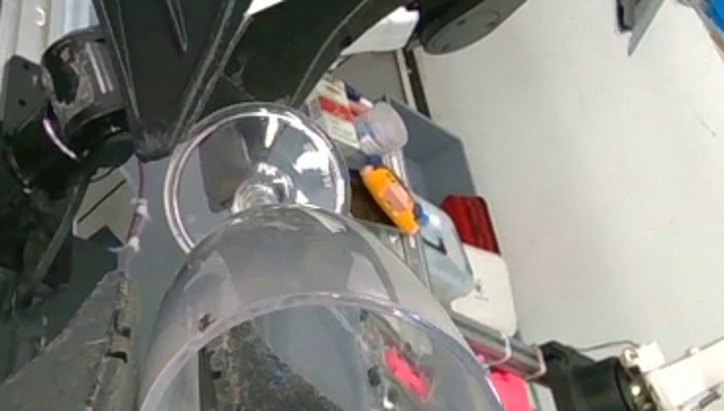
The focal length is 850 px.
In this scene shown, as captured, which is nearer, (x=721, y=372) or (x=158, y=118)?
(x=158, y=118)

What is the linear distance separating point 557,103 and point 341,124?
1883 millimetres

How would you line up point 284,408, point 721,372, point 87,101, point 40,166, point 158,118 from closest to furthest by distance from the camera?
point 284,408 → point 158,118 → point 87,101 → point 40,166 → point 721,372

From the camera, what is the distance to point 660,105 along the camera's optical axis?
8.467 ft

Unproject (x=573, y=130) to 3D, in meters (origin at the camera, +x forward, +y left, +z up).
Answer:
(2.719, -0.610, 0.225)

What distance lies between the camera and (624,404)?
1.105 meters

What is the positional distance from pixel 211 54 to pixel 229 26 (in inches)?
0.41

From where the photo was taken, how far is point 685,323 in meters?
2.338

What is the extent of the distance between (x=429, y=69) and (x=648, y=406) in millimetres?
2177

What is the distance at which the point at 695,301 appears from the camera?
7.689 ft

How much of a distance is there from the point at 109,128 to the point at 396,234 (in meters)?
0.518

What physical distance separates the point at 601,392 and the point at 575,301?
1.442 metres

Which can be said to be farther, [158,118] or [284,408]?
[158,118]

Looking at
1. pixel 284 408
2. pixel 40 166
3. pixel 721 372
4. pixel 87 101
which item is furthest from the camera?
pixel 721 372

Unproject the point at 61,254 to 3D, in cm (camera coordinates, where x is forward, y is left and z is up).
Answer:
(61.4, 22.6, -3.8)

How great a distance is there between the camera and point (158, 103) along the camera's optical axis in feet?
0.866

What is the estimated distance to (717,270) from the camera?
233.7 centimetres

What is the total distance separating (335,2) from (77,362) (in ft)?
0.815

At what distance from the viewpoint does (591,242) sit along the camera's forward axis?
2558mm

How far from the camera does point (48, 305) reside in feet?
1.941

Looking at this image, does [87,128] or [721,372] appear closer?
[87,128]

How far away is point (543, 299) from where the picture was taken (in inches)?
101.91

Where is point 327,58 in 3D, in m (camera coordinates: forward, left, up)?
(0.326, 0.014, 0.056)
